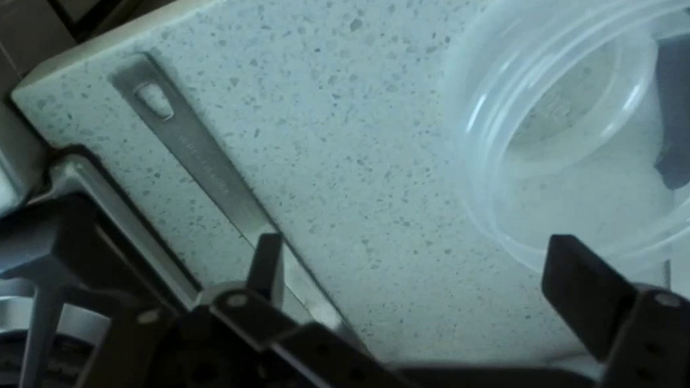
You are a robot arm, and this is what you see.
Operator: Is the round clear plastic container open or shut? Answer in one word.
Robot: Open
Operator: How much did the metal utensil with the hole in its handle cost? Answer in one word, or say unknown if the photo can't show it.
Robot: Unknown
Operator: What depth does the camera see point (429,116) at in inches? Round it. Answer in JSON.
Robot: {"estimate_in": 9}
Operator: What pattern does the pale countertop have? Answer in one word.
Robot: Speckled
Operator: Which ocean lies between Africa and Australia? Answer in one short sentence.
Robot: The Indian Ocean lies between Africa and Australia.
Operator: Taking depth into account, what's the distance between point (110,262) and the tabletop near (356,149) in inches? Round it. Answer in JSON.
Robot: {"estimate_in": 5}
Operator: Check: point (461,294) nearer than 7 in to camera? Answer in JSON.
Robot: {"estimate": false}
